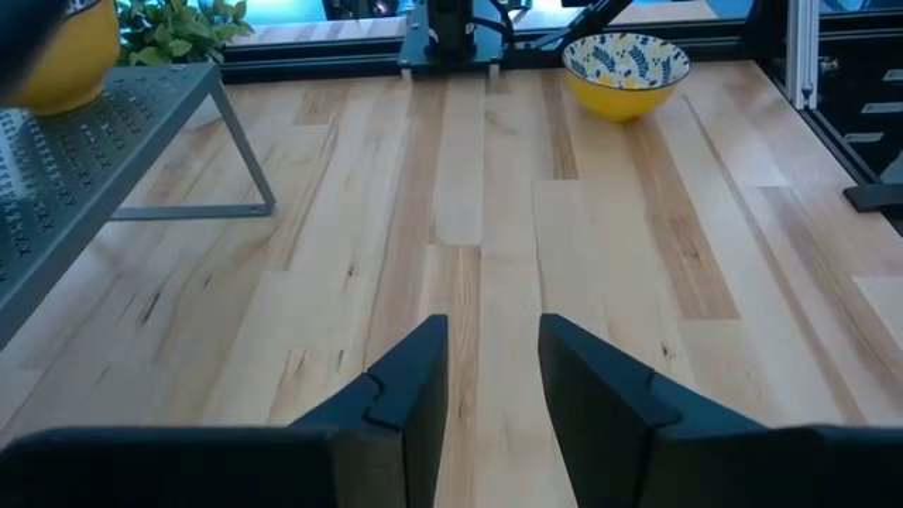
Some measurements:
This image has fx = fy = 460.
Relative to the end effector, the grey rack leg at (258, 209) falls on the left.
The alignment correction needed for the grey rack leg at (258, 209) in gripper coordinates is 19.0 cm left and 4.4 cm down.
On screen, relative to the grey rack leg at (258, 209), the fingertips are lower.
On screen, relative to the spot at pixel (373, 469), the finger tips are higher.
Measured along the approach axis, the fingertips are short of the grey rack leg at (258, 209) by 30.8 cm.
